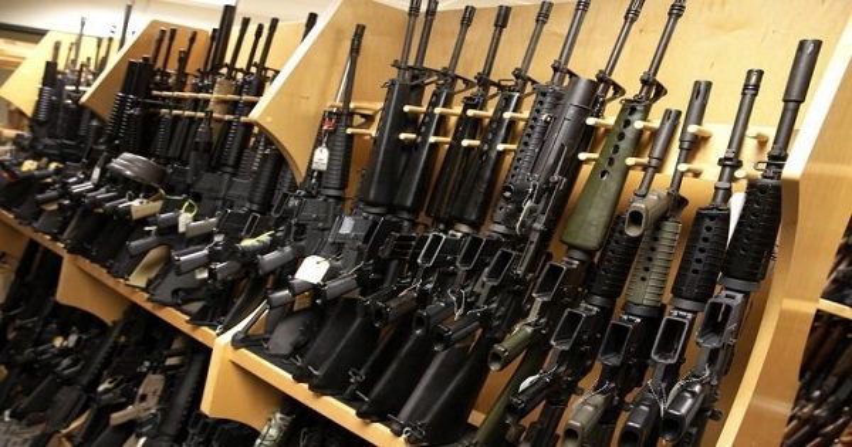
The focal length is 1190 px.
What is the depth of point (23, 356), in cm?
398.5
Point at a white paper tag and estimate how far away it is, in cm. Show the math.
Pixel: (736, 210)
Edge pixels: (729, 243), (739, 193)
Size in the image = sqrt((739 - 729)^2 + (243 - 193)^2) = 51 px
True size ≈ 9.1 cm
Distance from the camera = focal length * true size / size in the image = 1190 * 9.1 / 51 = 212.3 cm
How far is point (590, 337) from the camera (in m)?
2.223
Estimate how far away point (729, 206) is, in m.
2.130
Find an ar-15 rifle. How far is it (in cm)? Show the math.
Pixel: (310, 200)
Edge pixels: (253, 342), (364, 27)
Size in the image = sqrt((364 - 253)^2 + (342 - 27)^2) = 334 px
True size ≈ 79.8 cm
Distance from the camera = focal length * true size / size in the image = 1190 * 79.8 / 334 = 284.3 cm
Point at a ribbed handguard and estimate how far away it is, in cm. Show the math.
Pixel: (605, 180)
Edge pixels: (578, 247), (638, 102)
Size in the image = sqrt((638 - 578)^2 + (247 - 102)^2) = 157 px
True size ≈ 30.4 cm
Distance from the camera = focal length * true size / size in the image = 1190 * 30.4 / 157 = 230.4 cm
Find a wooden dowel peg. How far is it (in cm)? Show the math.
Pixel: (358, 107)
Edge pixels: (328, 105), (381, 108)
Size in the image = sqrt((381 - 328)^2 + (108 - 105)^2) = 53 px
True size ≈ 12.9 cm
Distance from the camera = focal length * true size / size in the image = 1190 * 12.9 / 53 = 289.6 cm
